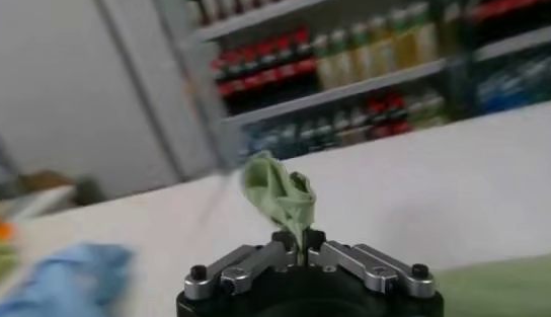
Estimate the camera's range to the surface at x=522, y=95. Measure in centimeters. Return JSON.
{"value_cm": 123.2}
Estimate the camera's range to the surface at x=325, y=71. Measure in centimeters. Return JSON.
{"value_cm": 130.9}
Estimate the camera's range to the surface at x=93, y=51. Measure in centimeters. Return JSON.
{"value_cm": 203.0}
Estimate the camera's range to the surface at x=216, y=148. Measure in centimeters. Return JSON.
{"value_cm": 141.2}
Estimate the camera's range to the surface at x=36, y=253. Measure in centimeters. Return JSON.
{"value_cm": 69.4}
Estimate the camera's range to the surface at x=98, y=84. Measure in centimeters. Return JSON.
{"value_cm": 212.6}
